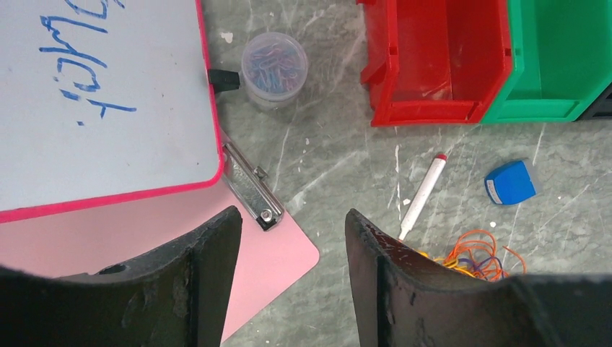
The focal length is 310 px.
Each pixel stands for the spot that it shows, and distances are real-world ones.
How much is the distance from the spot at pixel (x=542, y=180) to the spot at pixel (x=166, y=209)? About 0.433m
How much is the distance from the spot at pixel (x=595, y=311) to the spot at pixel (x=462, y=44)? About 0.373m
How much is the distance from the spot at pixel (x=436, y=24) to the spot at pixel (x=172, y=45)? About 0.290m
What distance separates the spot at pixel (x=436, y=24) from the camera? About 0.359m
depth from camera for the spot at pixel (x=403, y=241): About 0.345m
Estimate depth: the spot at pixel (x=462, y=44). About 0.339m
